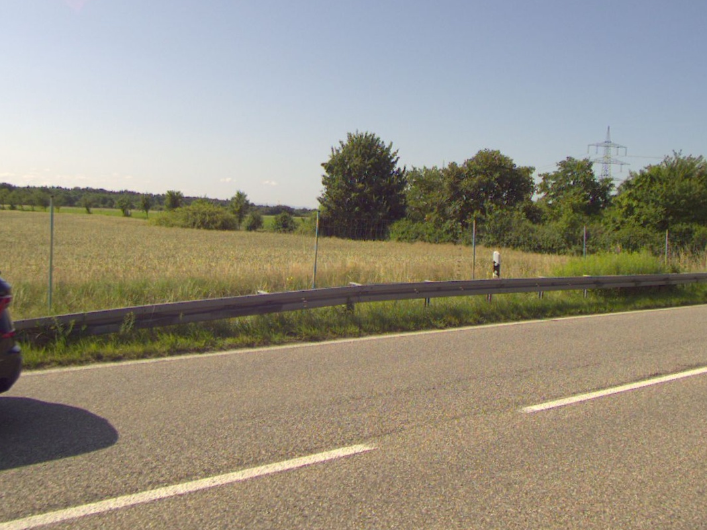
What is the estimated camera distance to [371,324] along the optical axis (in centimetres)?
1100

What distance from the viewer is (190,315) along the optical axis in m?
9.11

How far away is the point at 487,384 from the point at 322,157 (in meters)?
53.9

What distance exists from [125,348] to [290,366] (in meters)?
2.64

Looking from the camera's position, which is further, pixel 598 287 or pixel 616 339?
pixel 598 287

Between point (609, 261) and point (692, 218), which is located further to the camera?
point (692, 218)

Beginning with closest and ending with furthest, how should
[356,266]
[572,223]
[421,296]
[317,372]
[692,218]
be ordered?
[317,372] → [421,296] → [356,266] → [692,218] → [572,223]

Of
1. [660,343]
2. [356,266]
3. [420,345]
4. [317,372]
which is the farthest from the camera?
[356,266]

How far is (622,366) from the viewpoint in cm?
870

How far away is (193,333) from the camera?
8.87 metres

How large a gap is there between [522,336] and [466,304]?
2596 millimetres

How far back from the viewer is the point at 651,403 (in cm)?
685

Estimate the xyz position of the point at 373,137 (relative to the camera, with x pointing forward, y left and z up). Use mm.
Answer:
(59993, -1706, 11253)

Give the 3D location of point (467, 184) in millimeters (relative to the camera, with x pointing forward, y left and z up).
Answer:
(49953, -8445, 5799)

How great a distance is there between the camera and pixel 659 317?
1411 centimetres

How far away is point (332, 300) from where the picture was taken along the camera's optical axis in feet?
36.0

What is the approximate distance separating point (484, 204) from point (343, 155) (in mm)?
15036

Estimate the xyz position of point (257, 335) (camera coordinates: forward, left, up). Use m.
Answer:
(9.46, 1.41, -0.98)

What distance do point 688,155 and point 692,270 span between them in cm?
2726

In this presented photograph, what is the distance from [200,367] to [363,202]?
54119 millimetres

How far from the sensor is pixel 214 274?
652 inches

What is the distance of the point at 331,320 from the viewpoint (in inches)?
424

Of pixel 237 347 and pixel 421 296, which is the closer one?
pixel 237 347
